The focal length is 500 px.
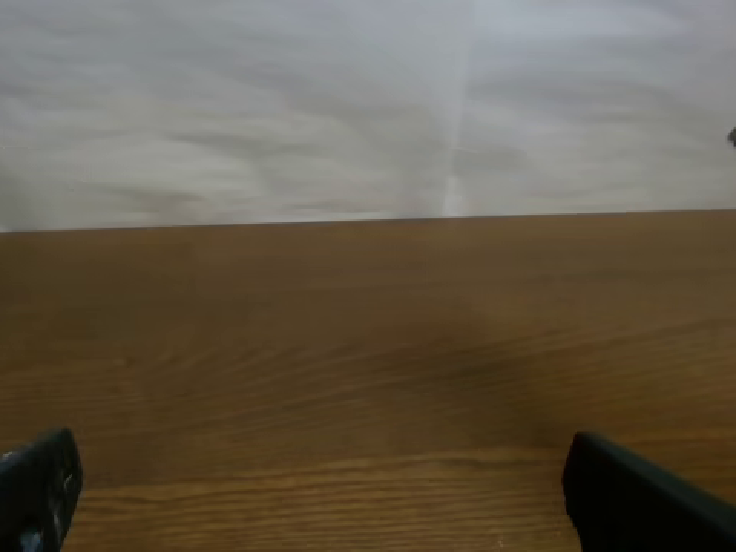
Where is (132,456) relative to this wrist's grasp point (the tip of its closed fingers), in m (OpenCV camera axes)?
(-0.140, 0.078, 0.205)

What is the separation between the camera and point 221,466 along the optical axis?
300mm

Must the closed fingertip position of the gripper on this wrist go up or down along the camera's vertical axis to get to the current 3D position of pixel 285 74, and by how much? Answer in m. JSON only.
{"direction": "up", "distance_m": 0.262}

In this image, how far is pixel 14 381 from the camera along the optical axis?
34.7cm

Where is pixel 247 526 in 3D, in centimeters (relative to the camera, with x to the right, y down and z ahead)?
(-6.6, 13.8, 26.7)

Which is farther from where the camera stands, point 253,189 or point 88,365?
point 253,189

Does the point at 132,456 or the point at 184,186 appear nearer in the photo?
the point at 132,456

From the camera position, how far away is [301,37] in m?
0.54

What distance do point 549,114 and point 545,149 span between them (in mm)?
45

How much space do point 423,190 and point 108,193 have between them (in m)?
0.39

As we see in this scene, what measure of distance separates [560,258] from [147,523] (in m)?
0.51

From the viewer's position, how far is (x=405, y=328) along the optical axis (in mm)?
448

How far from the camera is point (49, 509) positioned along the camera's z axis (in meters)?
0.09

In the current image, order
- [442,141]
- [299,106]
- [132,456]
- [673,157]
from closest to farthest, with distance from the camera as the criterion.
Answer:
[132,456], [299,106], [442,141], [673,157]

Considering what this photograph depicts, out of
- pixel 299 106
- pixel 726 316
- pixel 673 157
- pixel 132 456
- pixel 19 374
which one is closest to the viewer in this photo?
pixel 132 456

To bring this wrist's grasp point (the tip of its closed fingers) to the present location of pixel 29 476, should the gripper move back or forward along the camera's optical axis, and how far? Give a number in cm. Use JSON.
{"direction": "back", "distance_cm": 1.7}

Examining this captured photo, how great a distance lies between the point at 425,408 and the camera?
1.188 ft

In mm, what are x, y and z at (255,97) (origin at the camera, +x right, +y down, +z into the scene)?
(-128, -203, 555)

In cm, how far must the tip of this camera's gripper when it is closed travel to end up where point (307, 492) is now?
21.8

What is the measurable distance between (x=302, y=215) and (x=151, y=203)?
18.8 cm

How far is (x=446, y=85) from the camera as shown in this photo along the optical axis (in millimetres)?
600

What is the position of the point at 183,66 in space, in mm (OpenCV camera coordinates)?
(-200, -227, 521)

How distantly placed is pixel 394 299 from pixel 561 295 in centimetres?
17.3

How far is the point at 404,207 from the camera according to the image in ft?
2.19

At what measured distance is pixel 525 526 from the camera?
11.22 inches

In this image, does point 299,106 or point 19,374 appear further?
point 299,106

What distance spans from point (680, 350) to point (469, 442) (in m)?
0.23
